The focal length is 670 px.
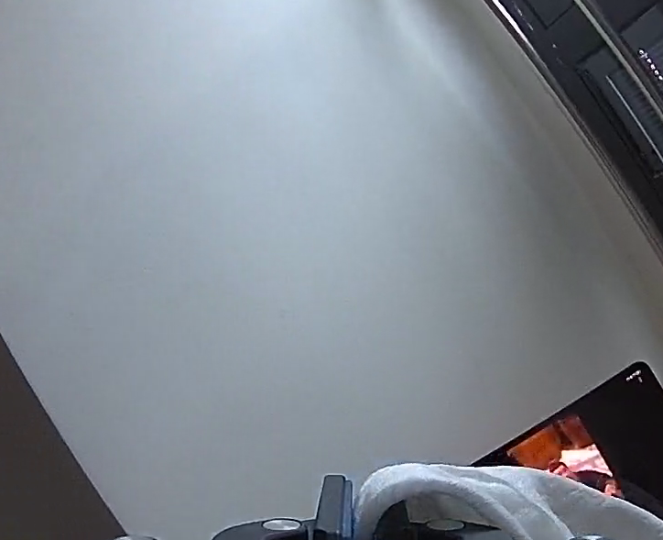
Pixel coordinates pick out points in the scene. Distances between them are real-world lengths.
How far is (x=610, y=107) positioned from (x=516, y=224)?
0.254m

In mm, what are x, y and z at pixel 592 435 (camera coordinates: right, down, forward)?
(298, 185, 722)

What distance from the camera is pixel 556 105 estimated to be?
106.7cm

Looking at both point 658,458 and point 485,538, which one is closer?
point 485,538

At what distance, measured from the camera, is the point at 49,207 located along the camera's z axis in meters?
0.715

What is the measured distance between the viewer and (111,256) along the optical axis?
73.2cm

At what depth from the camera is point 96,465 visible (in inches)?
25.72

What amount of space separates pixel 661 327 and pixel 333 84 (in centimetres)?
66.0

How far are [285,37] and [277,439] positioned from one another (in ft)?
1.799

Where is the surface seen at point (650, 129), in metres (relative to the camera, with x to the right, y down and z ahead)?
(0.485, -0.222, 0.952)

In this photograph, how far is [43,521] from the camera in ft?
2.226

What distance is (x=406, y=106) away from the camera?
0.982 meters

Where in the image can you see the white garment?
(464, 491)

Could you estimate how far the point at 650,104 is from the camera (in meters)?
0.869

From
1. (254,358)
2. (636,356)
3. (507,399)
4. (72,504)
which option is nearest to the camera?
(72,504)

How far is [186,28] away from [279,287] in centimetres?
37.1

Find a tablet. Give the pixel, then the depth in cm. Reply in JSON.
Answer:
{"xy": [629, 450], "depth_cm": 70.0}

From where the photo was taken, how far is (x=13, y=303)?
0.668 m

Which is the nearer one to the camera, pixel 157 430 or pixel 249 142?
pixel 157 430
